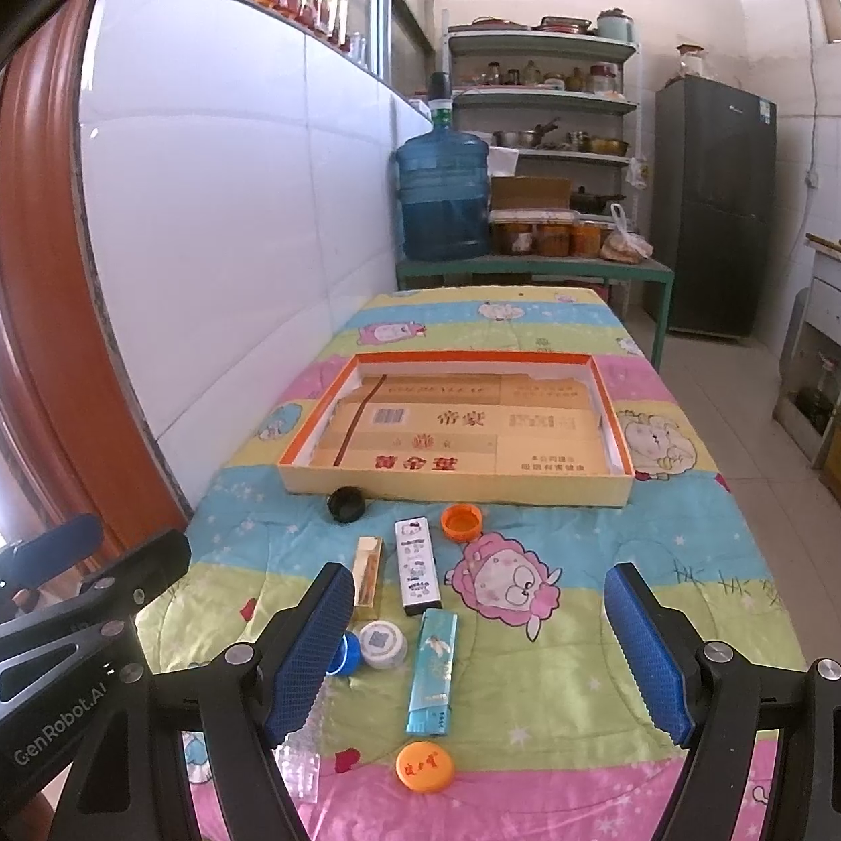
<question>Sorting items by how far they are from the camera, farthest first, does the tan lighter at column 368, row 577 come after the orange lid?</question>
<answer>no</answer>
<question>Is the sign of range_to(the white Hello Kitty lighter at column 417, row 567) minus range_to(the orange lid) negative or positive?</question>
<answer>positive</answer>
